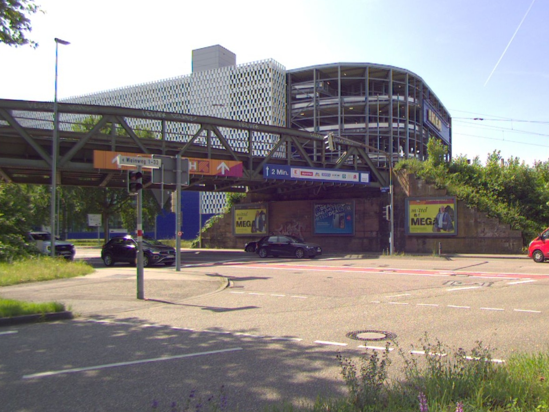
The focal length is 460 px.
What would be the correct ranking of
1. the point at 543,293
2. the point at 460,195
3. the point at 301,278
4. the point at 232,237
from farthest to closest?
the point at 232,237 → the point at 460,195 → the point at 301,278 → the point at 543,293

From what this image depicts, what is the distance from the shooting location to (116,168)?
1145 inches

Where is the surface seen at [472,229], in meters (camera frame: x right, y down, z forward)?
(14.67, 1.65, 32.71)

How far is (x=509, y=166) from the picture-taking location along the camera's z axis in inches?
1332

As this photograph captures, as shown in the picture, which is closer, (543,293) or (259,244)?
(543,293)

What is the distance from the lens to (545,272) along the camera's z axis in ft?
50.9

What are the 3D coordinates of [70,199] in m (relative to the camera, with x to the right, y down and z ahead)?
(-27.42, -0.70, 66.27)

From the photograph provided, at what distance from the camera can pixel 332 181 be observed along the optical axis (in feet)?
115

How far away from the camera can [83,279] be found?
579 inches

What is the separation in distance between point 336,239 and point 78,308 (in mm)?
29732

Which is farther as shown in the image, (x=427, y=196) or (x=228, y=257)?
(x=427, y=196)

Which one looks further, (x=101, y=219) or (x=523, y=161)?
(x=101, y=219)

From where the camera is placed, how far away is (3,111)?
27058mm

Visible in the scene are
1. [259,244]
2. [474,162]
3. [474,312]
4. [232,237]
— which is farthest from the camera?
[232,237]

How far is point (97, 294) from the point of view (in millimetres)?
12058

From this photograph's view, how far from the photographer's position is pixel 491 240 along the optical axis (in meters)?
31.9

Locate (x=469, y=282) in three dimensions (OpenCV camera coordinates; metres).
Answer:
(5.90, 2.23, 13.31)

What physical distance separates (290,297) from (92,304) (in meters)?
4.37

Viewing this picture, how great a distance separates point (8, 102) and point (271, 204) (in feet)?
69.1

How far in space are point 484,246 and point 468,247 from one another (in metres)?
1.12

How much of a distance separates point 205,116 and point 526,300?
25.2m

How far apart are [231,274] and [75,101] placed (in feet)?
55.8

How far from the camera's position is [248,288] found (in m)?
12.9
